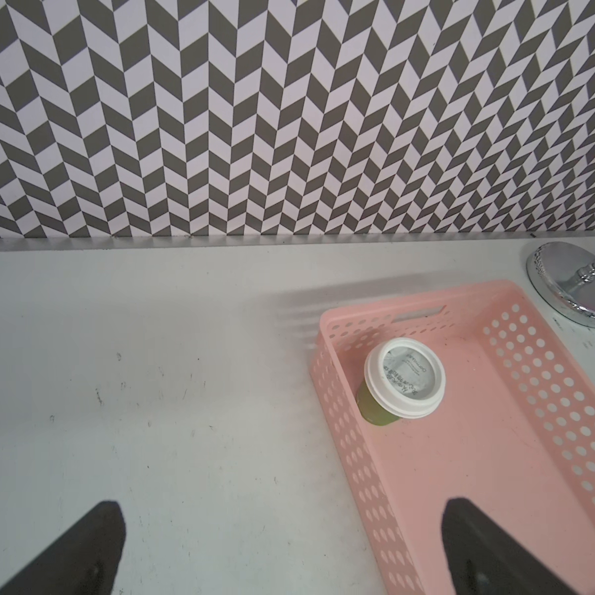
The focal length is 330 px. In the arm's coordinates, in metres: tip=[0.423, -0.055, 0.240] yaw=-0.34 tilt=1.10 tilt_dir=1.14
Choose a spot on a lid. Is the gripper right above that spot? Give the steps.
Lid: pixel (404, 375)
Where the gripper would land: (219, 548)
Error right in the image ≈ 0.159 m
Error up in the image ≈ 0.125 m
Image right, in the arm's axes = (cos(yaw), sin(yaw)) = (cos(-0.34), sin(-0.34)) = (0.943, -0.333)
Image up, in the arm's axes = (-sin(yaw), cos(yaw)) = (0.333, 0.943)
Move = error right * image right + error up * image up = 0.159 * (0.943, -0.333) + 0.125 * (0.333, 0.943) = (0.192, 0.065) m
Target = tip + move = (0.423, -0.055) + (0.192, 0.065) = (0.615, 0.010) m
Length of the move = sqrt(0.192^2 + 0.065^2) = 0.203 m
Lined up (within 0.02 m)? 0.203 >= 0.02, so no
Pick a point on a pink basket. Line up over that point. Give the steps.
Pink basket: pixel (523, 443)
Where the gripper would land: (219, 548)
Error right in the image ≈ 0.330 m
Error up in the image ≈ 0.095 m
Image right, in the arm's axes = (cos(yaw), sin(yaw)) = (cos(-0.34), sin(-0.34)) = (0.943, -0.333)
Image up, in the arm's axes = (-sin(yaw), cos(yaw)) = (0.333, 0.943)
Move = error right * image right + error up * image up = 0.330 * (0.943, -0.333) + 0.095 * (0.333, 0.943) = (0.343, -0.020) m
Target = tip + move = (0.423, -0.055) + (0.343, -0.020) = (0.766, -0.075) m
Length of the move = sqrt(0.343^2 + (-0.020)^2) = 0.344 m
Lined up already (within 0.02 m)? 0.344 >= 0.02, so no
